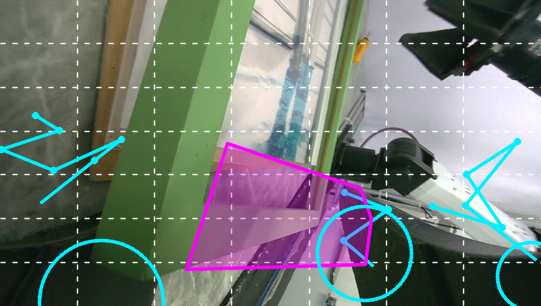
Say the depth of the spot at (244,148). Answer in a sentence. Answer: The camera is 0.206 metres from the spot at (244,148).
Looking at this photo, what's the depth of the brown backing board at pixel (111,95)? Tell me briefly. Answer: About 0.109 metres from the camera.
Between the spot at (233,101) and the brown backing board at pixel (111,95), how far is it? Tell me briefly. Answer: Looks like 0.086 metres.
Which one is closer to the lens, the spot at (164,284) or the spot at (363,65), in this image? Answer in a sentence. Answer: The spot at (164,284) is in front.
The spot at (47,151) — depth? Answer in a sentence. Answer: It's roughly 0.094 metres from the lens.
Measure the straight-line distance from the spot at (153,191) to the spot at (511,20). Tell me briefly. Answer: ~0.363 metres
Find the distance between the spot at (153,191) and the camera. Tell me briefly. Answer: Approximately 0.077 metres.
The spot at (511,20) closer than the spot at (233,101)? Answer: no
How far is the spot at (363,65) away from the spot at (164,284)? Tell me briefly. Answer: Roughly 0.639 metres in a straight line.
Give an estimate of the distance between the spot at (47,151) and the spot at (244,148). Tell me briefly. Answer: Approximately 0.126 metres.
